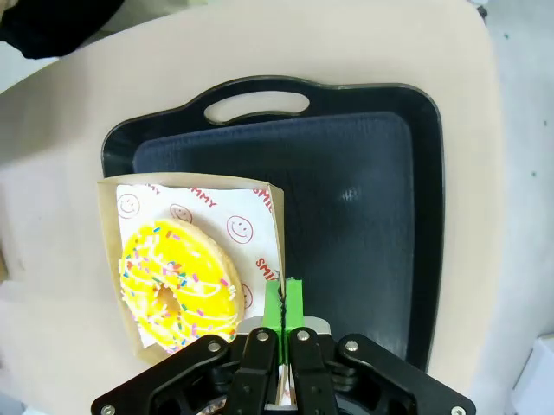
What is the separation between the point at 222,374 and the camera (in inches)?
3.87

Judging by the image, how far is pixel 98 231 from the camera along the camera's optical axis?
298 mm

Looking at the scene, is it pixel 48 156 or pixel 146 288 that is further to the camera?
pixel 48 156

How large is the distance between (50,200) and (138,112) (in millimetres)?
158

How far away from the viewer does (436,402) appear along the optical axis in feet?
0.226

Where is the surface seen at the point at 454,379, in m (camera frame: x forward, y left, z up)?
(0.299, -0.211, -0.196)

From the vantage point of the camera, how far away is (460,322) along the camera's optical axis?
0.919ft

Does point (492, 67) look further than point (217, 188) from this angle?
Yes

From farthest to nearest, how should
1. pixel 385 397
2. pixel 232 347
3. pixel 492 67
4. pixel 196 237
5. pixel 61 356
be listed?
pixel 61 356
pixel 492 67
pixel 196 237
pixel 232 347
pixel 385 397

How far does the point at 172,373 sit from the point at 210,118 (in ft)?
0.687

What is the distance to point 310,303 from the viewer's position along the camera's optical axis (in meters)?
0.284

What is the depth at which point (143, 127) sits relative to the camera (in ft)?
0.816

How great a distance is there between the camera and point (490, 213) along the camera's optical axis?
0.822 feet

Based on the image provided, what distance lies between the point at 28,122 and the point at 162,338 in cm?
30.7

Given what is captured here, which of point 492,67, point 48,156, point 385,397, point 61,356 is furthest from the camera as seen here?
point 61,356

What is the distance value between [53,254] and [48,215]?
0.050m

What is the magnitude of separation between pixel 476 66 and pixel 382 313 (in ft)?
0.815

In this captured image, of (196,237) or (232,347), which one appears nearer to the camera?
(232,347)

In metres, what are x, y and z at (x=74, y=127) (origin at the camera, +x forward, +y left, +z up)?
(0.275, 0.214, 0.092)

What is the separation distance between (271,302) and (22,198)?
1.204ft

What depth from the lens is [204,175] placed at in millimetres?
169

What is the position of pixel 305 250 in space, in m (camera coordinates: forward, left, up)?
(0.272, -0.025, -0.031)

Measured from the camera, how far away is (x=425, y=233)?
247 millimetres
